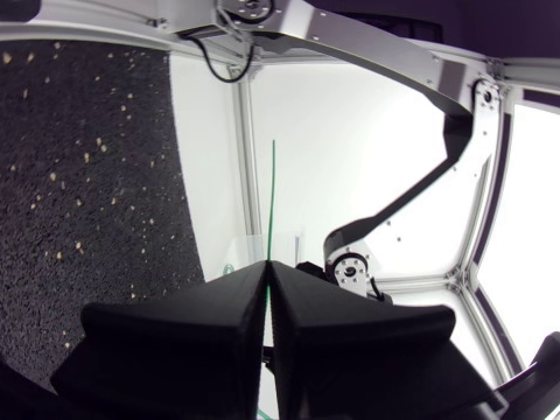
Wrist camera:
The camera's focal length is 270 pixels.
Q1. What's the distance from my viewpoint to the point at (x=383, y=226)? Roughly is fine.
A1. The camera sees the point at (x=383, y=226) at a depth of 11 in.

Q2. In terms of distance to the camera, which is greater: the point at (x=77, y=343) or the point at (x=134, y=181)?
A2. Of the point at (x=77, y=343) and the point at (x=134, y=181), the one farther from the camera is the point at (x=134, y=181).

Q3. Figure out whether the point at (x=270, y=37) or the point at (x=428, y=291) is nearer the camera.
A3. In the depth comparison of the point at (x=428, y=291) and the point at (x=270, y=37), the closer one is the point at (x=270, y=37).

